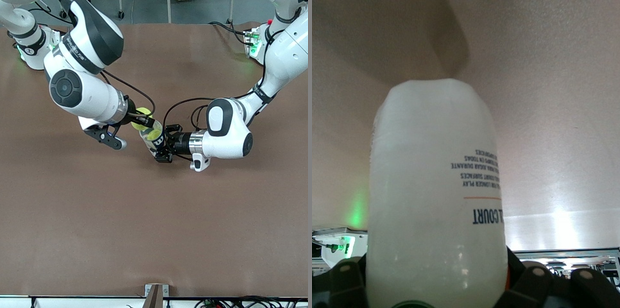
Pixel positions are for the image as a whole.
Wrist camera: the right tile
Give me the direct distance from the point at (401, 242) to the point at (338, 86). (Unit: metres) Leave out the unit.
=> 0.136
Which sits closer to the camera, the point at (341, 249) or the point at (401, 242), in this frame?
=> point at (401, 242)
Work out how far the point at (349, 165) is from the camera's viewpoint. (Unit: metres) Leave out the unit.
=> 0.305
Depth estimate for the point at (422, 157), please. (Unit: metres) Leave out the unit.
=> 0.109
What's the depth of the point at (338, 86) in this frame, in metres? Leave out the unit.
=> 0.180
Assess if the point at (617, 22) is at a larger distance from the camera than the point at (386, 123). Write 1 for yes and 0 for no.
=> 1
